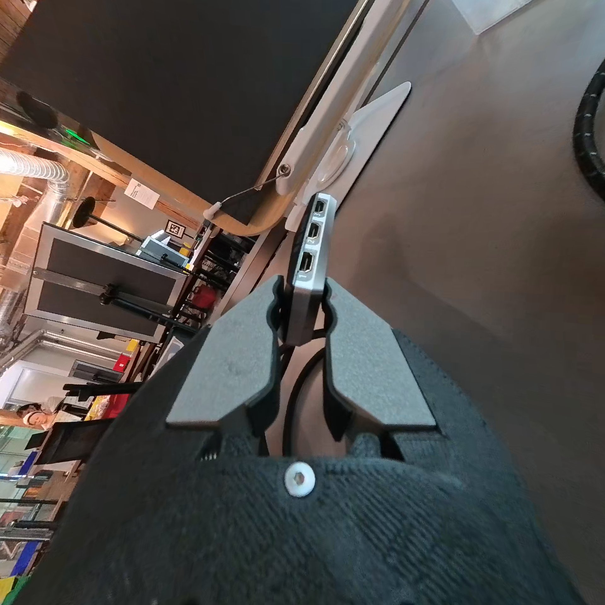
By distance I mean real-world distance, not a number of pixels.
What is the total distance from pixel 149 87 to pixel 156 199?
482.9cm

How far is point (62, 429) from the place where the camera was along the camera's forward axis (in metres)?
1.76

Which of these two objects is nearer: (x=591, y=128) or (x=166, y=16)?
(x=591, y=128)

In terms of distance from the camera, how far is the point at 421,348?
6.07 inches

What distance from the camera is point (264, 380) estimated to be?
2.93 inches

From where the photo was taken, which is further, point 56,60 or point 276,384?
point 56,60

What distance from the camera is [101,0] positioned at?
283 mm

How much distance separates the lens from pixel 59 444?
5.966 ft

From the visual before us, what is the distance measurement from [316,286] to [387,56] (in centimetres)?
54.4

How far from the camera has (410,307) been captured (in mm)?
174

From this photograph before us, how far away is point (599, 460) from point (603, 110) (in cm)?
16.9

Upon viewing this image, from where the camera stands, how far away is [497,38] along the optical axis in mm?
224

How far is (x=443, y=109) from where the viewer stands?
24.2 cm

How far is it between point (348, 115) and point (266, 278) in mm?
276

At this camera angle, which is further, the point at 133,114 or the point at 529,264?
the point at 133,114

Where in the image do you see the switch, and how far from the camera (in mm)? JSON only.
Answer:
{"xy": [309, 258], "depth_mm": 122}

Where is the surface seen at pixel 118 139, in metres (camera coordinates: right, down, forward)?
(-0.190, -0.168, 0.261)

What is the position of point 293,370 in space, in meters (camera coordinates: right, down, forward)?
(-0.009, 0.067, 0.253)
